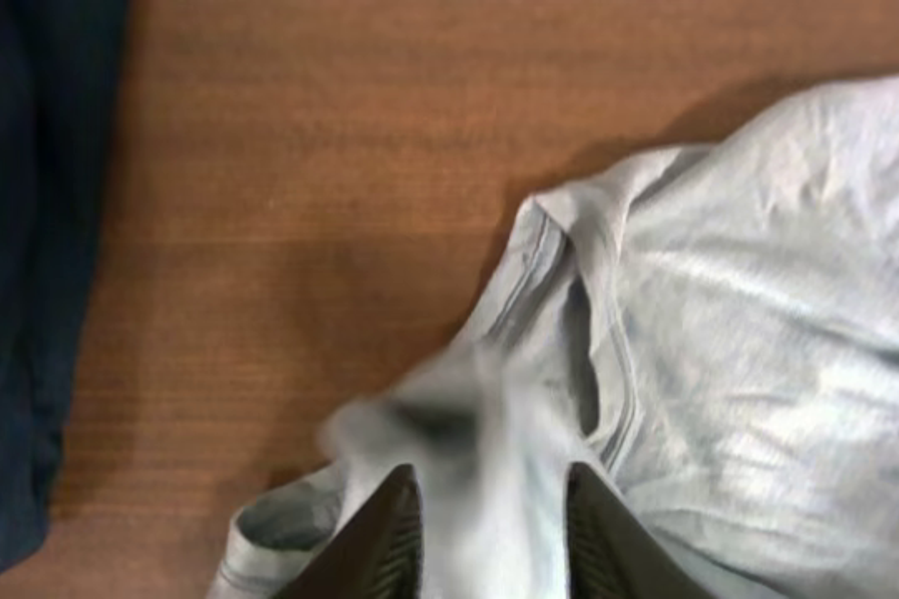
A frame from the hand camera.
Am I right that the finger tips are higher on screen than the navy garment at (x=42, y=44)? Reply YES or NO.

NO

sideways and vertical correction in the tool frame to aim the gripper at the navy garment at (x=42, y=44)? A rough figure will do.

16 centimetres to the left; 7 centimetres up

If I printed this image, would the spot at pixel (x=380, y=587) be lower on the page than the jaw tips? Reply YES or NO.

YES

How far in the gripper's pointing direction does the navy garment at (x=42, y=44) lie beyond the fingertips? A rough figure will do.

~14 centimetres

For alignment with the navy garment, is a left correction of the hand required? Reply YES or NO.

YES

